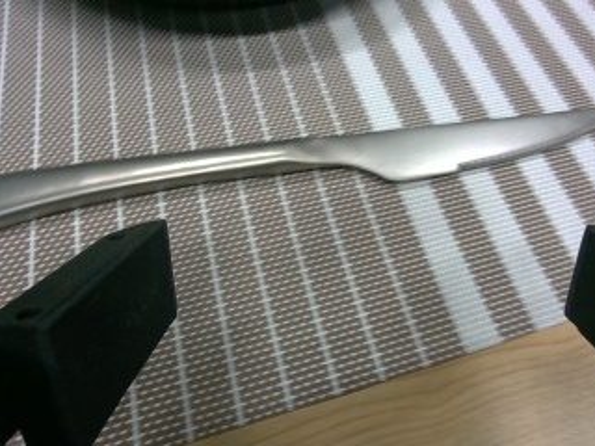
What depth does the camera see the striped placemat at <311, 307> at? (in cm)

Depth: 11.7 cm.

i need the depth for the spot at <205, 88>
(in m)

About 0.156 m from the camera.

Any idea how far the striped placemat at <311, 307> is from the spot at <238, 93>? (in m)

That's roughly 0.086 m.

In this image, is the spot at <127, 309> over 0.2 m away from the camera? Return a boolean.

False

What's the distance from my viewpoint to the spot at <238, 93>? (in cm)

Depth: 15.4 cm.

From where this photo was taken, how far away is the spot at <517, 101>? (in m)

The camera is 0.150 m from the spot at <517, 101>.

